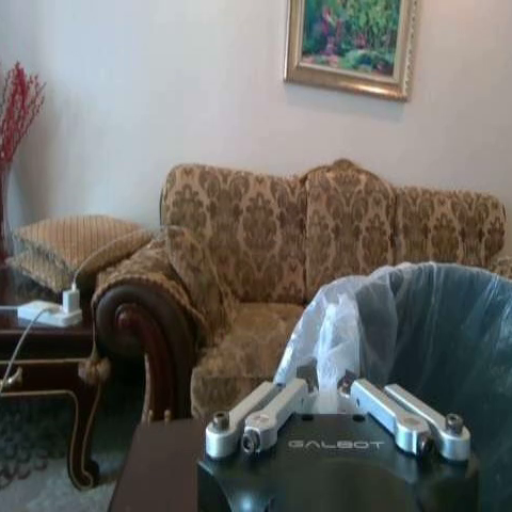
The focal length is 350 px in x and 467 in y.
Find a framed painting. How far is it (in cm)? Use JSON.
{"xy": [347, 45], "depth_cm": 212.7}
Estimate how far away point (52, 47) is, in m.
1.81
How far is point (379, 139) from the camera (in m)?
2.27
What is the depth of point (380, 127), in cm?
226.2
